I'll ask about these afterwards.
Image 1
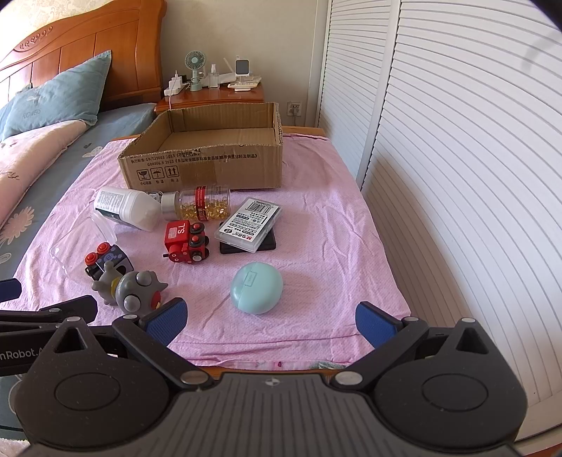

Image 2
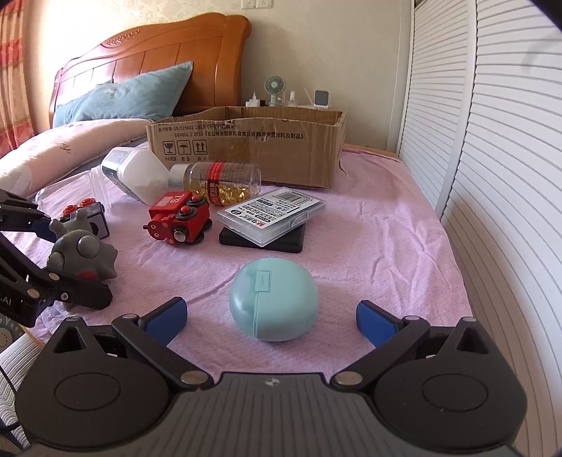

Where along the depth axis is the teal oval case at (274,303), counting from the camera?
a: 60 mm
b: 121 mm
b
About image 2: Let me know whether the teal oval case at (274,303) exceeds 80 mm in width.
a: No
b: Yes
a
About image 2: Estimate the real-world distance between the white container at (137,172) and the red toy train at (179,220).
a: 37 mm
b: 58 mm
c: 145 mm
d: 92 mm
d
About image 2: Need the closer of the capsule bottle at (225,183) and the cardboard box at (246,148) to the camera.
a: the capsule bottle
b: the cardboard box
a
